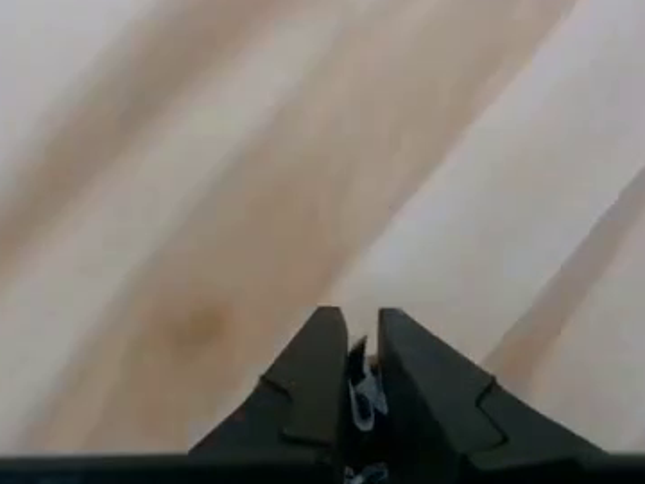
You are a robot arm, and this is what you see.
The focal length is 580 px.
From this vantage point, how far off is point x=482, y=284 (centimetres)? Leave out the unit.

15.8

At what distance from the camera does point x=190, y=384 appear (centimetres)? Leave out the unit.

15.5

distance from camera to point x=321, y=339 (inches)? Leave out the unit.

3.5

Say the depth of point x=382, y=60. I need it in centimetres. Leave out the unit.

15.7

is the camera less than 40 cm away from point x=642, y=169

Yes.

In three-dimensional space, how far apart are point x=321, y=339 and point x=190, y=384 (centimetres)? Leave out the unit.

7.8

